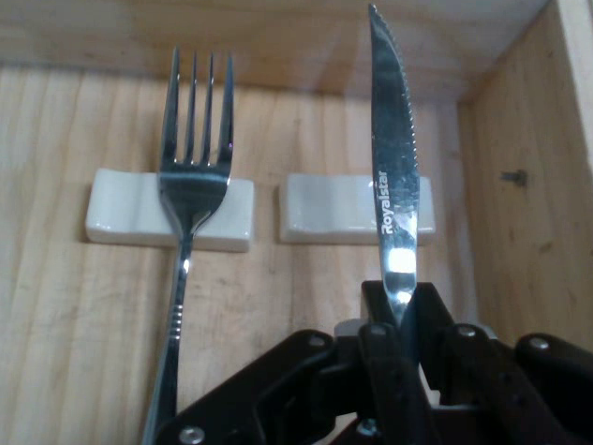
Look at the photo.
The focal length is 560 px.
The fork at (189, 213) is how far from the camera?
9.9 inches
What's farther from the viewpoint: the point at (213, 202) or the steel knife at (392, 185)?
the point at (213, 202)
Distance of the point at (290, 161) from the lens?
11.5 inches
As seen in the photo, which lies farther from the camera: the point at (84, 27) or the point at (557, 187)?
the point at (84, 27)
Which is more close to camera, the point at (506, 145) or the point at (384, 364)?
the point at (384, 364)
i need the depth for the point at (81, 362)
9.6 inches
